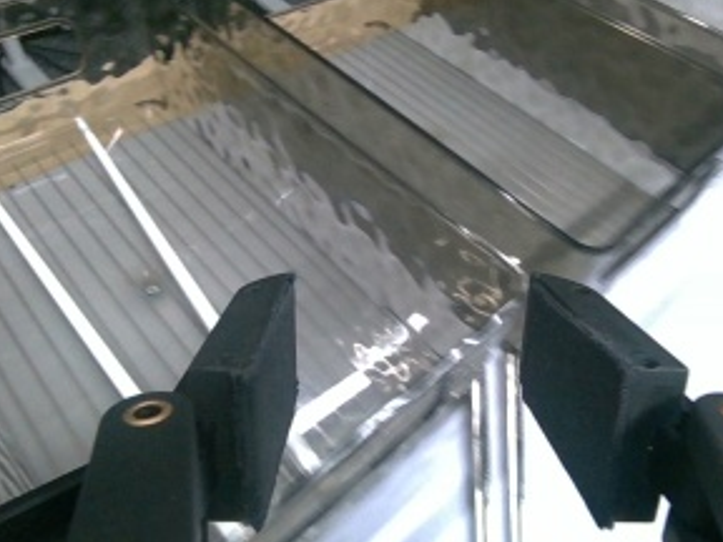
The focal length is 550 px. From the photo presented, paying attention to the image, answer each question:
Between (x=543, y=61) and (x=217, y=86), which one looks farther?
(x=543, y=61)

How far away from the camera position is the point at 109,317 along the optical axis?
0.24 m

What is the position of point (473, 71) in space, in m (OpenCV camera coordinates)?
(0.075, -0.135, 0.370)

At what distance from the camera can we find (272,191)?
10.89 inches

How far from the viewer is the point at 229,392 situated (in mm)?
71

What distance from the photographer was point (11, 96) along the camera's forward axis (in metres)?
0.28

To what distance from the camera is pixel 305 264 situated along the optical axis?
26.2 cm

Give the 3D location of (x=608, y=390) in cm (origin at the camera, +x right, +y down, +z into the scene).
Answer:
(3.4, 1.6, 7.3)

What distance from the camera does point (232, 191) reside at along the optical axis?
11.30 inches

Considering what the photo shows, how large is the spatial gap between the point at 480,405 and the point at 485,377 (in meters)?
0.01

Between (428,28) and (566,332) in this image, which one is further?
(428,28)

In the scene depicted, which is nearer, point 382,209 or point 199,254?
point 382,209

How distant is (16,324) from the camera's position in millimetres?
230

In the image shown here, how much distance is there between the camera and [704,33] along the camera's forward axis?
28.8 cm

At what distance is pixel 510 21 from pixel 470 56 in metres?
0.04

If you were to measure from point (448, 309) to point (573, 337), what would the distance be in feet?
0.43

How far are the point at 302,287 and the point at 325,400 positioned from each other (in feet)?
0.19

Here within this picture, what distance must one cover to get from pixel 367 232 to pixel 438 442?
8.9cm

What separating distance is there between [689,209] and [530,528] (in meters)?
0.21

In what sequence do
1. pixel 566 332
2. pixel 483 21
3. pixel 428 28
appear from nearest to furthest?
pixel 566 332 → pixel 483 21 → pixel 428 28

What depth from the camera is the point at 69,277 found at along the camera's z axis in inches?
9.71

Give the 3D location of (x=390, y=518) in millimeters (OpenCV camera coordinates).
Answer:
(10, 90, 195)

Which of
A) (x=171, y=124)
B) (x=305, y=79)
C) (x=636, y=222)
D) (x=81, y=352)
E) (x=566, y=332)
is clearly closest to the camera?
(x=566, y=332)
